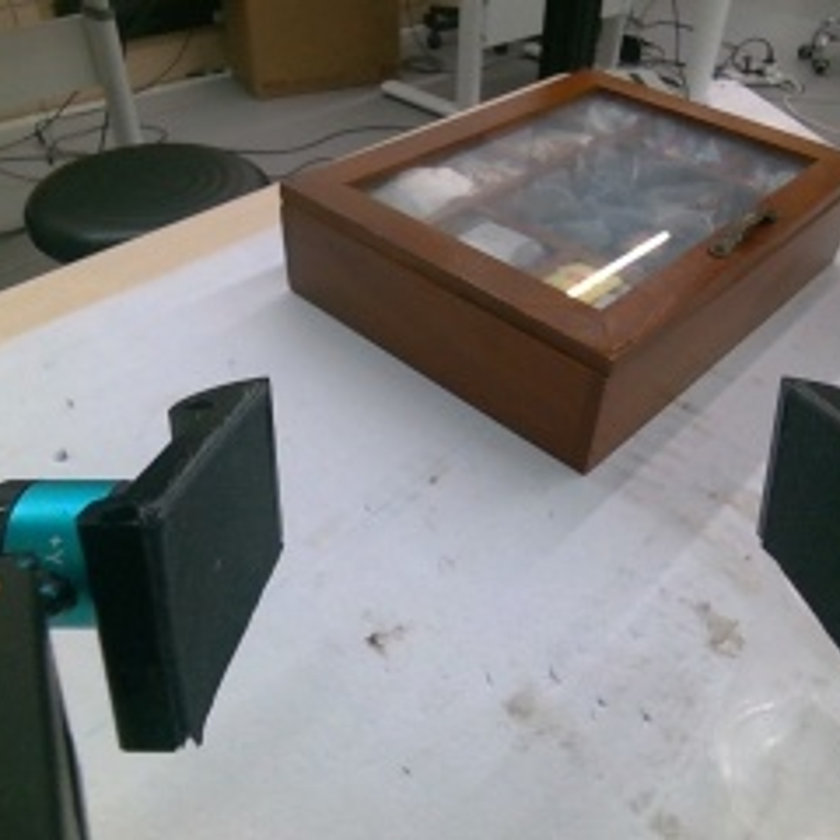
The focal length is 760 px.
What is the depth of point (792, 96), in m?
2.610
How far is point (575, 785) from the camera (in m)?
0.217
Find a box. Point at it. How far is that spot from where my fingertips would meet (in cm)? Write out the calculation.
Where the fingertips would meet: at (520, 469), depth ≈ 11.4 cm
Box: at (316, 43), depth ≈ 247.1 cm
Ahead = object depth - fingertip depth = 247.1 - 11.4 = 235.7 cm
Right of the fingertips ≈ -46.3 cm
Down from the fingertips ≈ -123.5 cm
Distance = sqrt(ahead^2 + right^2 + down^2) = sqrt(235.7^2 + (-46.3)^2 + (-123.5)^2) = 270.1 cm
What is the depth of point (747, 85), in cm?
263.1
